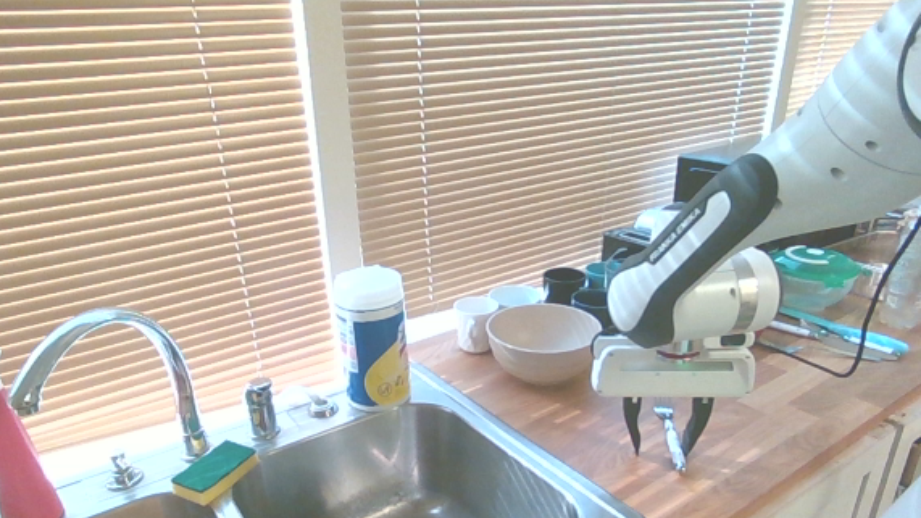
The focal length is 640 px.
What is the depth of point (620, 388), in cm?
83.8
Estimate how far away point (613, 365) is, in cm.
82.6
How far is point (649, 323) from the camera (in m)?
0.649
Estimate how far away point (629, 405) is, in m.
0.854
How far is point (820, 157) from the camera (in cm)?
47.9
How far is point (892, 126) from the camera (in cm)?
43.3
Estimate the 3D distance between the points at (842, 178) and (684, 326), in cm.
21.8
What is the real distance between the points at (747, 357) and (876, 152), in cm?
39.3
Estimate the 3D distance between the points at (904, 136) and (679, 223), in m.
0.183
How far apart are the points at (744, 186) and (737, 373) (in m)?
0.372
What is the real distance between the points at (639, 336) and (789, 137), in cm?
23.8
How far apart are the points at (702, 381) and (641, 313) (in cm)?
23.7
